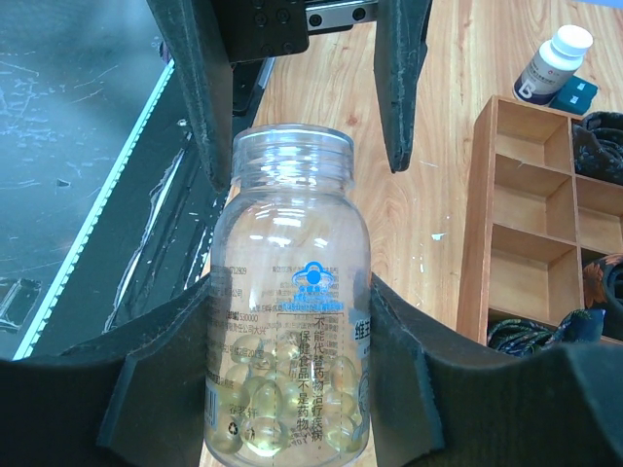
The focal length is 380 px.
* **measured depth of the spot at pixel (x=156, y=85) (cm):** 46
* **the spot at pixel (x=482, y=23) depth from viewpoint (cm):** 56
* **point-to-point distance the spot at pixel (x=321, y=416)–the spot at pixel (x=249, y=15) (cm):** 16
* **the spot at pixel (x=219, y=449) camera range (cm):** 10
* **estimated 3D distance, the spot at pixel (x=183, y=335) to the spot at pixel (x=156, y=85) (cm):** 44
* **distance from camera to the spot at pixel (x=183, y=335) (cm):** 10
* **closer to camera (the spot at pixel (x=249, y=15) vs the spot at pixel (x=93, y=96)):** spot at pixel (x=249, y=15)
